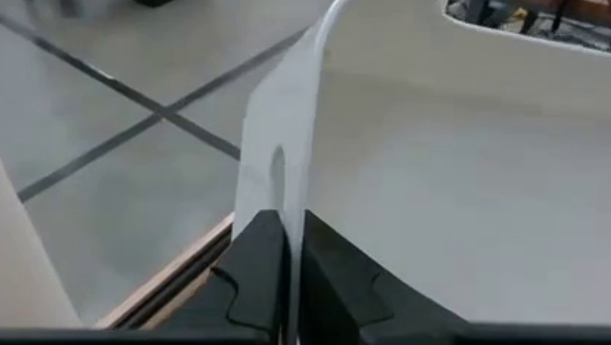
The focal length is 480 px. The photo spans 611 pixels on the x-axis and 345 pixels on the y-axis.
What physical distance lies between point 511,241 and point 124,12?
3594 mm

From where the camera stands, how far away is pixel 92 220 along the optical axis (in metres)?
1.827

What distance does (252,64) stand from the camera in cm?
286.7

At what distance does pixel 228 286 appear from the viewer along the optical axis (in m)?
0.069

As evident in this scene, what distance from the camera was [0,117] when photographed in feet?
7.420

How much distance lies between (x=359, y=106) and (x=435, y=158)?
38mm

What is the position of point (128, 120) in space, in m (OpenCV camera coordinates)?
(-0.906, -0.267, 2.342)

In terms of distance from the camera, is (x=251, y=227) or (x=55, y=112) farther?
(x=55, y=112)

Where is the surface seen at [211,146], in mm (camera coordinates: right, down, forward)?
(-454, -123, 2243)

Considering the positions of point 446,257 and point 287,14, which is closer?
point 446,257

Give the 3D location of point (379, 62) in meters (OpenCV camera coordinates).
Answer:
(0.026, -0.039, 0.174)

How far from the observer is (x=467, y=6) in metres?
1.916

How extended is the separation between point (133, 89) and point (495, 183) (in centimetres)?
261.6

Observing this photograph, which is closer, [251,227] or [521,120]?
[251,227]

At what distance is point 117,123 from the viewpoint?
2312 millimetres

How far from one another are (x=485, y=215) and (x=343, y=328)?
5.97 inches

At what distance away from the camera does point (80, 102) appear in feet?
7.920

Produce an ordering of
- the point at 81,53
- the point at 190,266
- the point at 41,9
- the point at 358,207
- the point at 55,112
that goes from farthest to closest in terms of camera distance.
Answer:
the point at 41,9, the point at 81,53, the point at 55,112, the point at 190,266, the point at 358,207

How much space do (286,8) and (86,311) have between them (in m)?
2.685

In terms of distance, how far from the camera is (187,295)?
0.615 meters

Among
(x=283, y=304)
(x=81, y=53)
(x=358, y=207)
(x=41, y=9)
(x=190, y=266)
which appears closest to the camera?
(x=283, y=304)

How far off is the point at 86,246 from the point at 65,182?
40.4 centimetres

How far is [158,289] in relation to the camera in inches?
24.67
